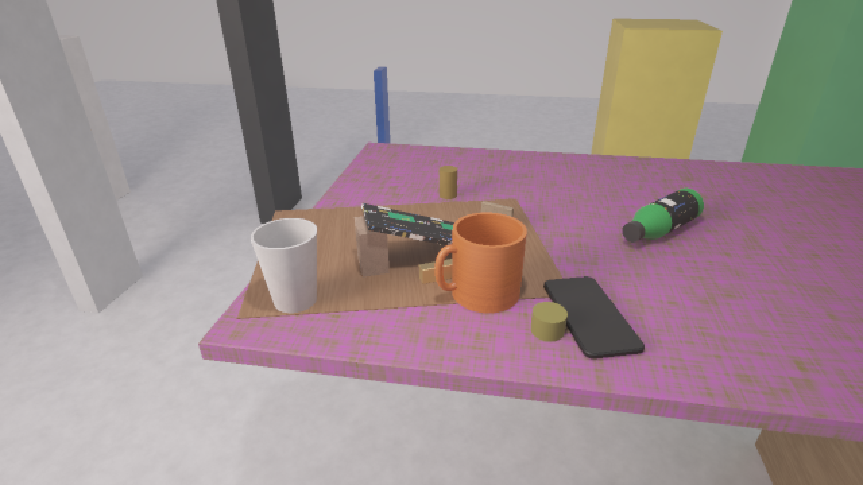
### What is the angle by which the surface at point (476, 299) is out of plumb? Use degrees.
Approximately 1°

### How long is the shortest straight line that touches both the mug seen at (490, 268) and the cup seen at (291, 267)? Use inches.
Approximately 6 in

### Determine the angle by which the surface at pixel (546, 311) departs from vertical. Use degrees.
Approximately 90°

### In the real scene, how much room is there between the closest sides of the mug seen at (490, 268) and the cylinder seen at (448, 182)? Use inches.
Approximately 10 in

